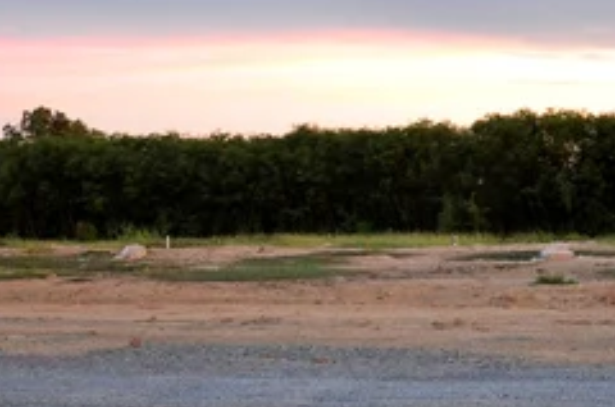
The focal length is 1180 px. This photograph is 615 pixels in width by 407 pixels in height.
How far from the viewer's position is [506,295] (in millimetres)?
17440

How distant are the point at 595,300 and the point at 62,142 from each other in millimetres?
26719

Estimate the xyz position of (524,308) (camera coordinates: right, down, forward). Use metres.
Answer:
(2.94, 1.43, 15.85)

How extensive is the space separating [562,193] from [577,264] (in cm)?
1017

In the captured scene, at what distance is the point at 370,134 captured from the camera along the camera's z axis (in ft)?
117

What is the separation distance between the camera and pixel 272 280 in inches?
832

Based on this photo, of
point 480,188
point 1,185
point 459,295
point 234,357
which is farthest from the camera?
point 1,185

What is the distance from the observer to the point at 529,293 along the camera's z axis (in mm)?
17622

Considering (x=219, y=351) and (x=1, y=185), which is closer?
(x=219, y=351)

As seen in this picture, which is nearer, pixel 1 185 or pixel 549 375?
pixel 549 375

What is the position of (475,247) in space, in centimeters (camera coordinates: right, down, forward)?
(399, 104, 2789)

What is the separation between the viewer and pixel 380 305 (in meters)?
16.8

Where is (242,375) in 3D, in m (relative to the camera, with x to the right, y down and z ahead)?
(-0.58, 1.55, 10.73)

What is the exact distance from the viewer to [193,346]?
12800 mm

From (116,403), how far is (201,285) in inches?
438

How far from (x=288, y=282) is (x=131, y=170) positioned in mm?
18328

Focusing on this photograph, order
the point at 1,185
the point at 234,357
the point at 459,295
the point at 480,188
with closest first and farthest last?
the point at 234,357 → the point at 459,295 → the point at 480,188 → the point at 1,185

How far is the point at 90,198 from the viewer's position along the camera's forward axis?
38.6 meters

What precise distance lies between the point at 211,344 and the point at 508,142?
21.5m

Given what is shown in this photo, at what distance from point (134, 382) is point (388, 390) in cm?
232

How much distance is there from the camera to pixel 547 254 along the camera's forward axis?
23.6m

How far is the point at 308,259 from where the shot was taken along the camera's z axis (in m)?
25.7

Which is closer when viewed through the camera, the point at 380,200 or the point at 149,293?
the point at 149,293
